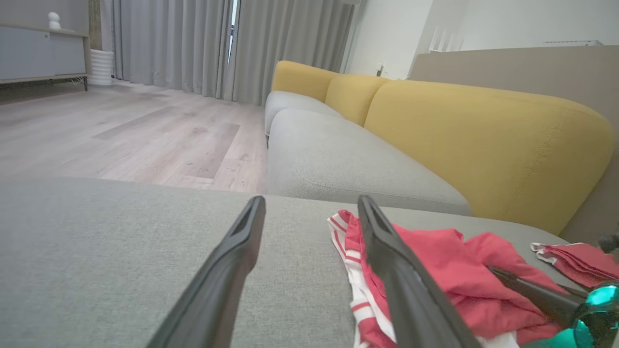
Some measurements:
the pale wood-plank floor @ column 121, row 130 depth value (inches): 57
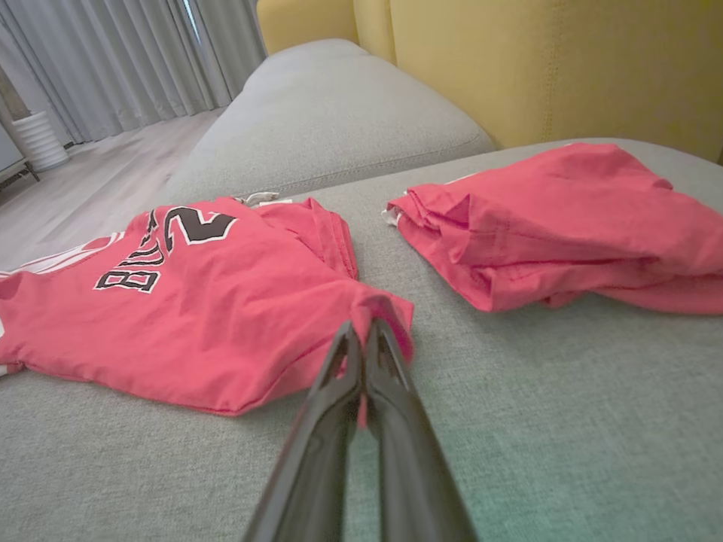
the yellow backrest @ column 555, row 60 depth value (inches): 18
